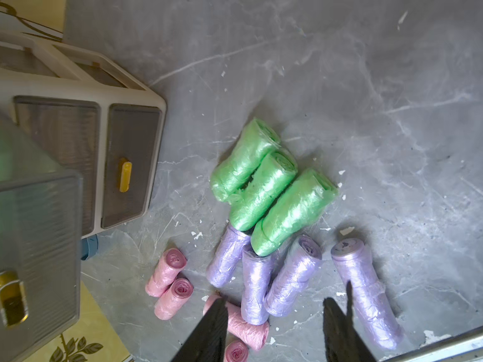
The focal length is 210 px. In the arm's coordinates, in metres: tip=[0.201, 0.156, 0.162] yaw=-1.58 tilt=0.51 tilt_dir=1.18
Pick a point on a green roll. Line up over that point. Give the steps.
Green roll: at (299, 206)
Where the gripper would land: (339, 200)
Offset right in the picture ≈ -0.031 m
Offset up in the picture ≈ 0.001 m
Picture right, in the arm's axes = (cos(yaw), sin(yaw)) = (cos(-1.58), sin(-1.58)) = (-0.009, -1.000)
Picture up, in the arm's axes = (-sin(yaw), cos(yaw)) = (1.000, -0.009)
Move = offset right · picture right + offset up · picture up = -0.031 · (-0.009, -1.000) + 0.001 · (1.000, -0.009) = (0.001, 0.031) m
New position = tip + move = (0.201, 0.156) + (0.001, 0.031) = (0.202, 0.187) m
Distance to move = √(0.001² + 0.031²) = 0.031 m
Lined up before the move (within 0.02 m)? 0.031 ≥ 0.02, so no
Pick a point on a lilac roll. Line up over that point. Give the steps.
Lilac roll: at (352, 255)
Where the gripper would land: (339, 200)
Offset right in the picture ≈ 0.022 m
Offset up in the picture ≈ -0.039 m
Picture right, in the arm's axes = (cos(yaw), sin(yaw)) = (cos(-1.58), sin(-1.58)) = (-0.009, -1.000)
Picture up, in the arm's axes = (-sin(yaw), cos(yaw)) = (1.000, -0.009)
Move = offset right · picture right + offset up · picture up = 0.022 · (-0.009, -1.000) + (-0.039) · (1.000, -0.009) = (-0.039, -0.022) m
New position = tip + move = (0.201, 0.156) + (-0.039, -0.022) = (0.162, 0.134) m
Distance to move = √((-0.039)² + (-0.022)²) = 0.045 m
Lined up before the move (within 0.02 m)? 0.045 ≥ 0.02, so no
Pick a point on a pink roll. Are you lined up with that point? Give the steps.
Pink roll: at (172, 261)
Where the gripper would land: (339, 200)
Offset right in the picture ≈ -0.255 m
Offset up in the picture ≈ -0.136 m
Picture right, in the arm's axes = (cos(yaw), sin(yaw)) = (cos(-1.58), sin(-1.58)) = (-0.009, -1.000)
Picture up, in the arm's axes = (-sin(yaw), cos(yaw)) = (1.000, -0.009)
Move = offset right · picture right + offset up · picture up = -0.255 · (-0.009, -1.000) + (-0.136) · (1.000, -0.009) = (-0.134, 0.256) m
New position = tip + move = (0.201, 0.156) + (-0.134, 0.256) = (0.067, 0.412) m
Distance to move = √((-0.134)² + 0.256²) = 0.289 m
Lined up (within 0.02 m)? 0.289 ≥ 0.02, so no
